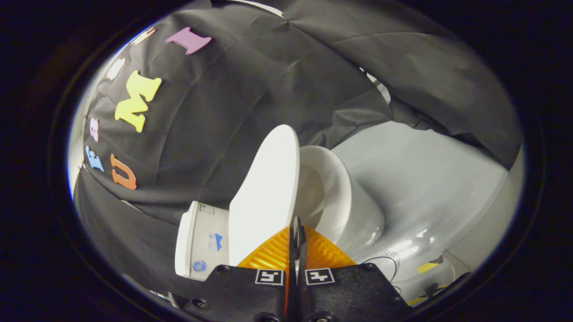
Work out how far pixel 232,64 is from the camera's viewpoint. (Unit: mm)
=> 634
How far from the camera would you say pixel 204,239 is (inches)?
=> 16.1
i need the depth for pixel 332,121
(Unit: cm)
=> 100.7
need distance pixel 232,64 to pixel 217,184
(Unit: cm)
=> 97.8
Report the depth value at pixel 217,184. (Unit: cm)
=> 112.2
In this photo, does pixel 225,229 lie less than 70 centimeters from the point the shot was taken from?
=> Yes.
